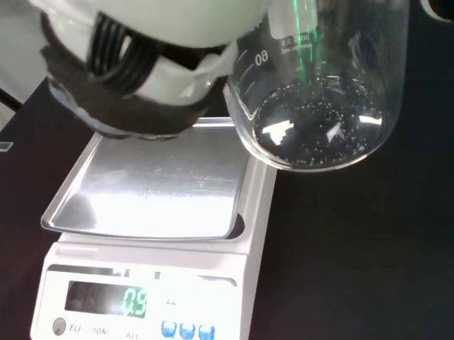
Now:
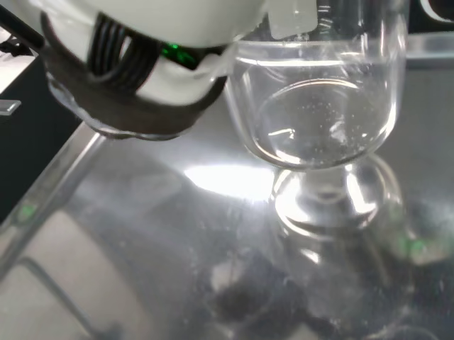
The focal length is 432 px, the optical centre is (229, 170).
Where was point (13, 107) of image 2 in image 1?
[10, 145]
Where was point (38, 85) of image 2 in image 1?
[24, 131]
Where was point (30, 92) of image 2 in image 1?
[20, 135]
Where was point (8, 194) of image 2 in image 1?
[23, 192]
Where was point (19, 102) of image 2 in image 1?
[12, 143]
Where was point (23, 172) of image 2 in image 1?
[29, 180]
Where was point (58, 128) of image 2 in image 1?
[45, 156]
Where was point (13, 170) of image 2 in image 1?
[22, 180]
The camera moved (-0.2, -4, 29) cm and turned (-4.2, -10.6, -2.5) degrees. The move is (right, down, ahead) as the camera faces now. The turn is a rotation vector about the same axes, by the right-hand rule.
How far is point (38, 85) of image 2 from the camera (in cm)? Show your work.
In image 1: (24, 131)
Lens distortion: small
With the camera's turn undone = (24, 131) rotated by (4.2, 10.6, 2.5) degrees = (116, 96)
Shift in x = 116 - 38 = 78 px
Pixels from centre = 116 - 229 = -113 px
Depth = (focal length · move right - pixels from centre · move ahead) / shift = (432 · (-0.2) - (-113) · 29) / 78 = (-86.4 - (-3277)) / 78 = 3190.6 / 78 = 40.9 cm
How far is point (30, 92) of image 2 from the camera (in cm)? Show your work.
In image 1: (20, 135)
Lens distortion: small
With the camera's turn undone = (20, 135) rotated by (4.2, 10.6, 2.5) degrees = (112, 99)
Shift in x = 112 - 30 = 82 px
Pixels from centre = 112 - 229 = -117 px
Depth = (focal length · move right - pixels from centre · move ahead) / shift = (432 · (-0.2) - (-117) · 29) / 82 = (-86.4 - (-3393)) / 82 = 3306.6 / 82 = 40.3 cm
